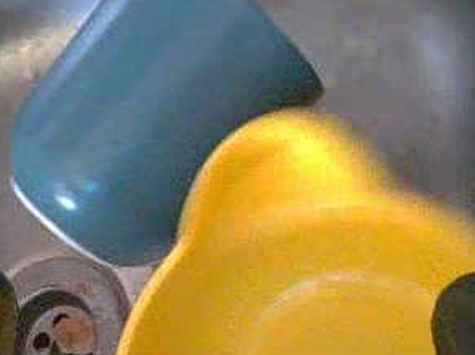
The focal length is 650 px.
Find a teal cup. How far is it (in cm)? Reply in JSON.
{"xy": [175, 59], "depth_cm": 20.2}
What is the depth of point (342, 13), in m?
0.24
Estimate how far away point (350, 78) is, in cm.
23.6
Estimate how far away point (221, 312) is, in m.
0.19
